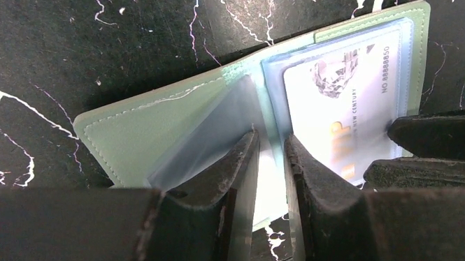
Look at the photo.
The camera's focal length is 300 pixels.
[INFO] jaw tip to the pale credit card seen at 341,91 distance: 4.2 cm
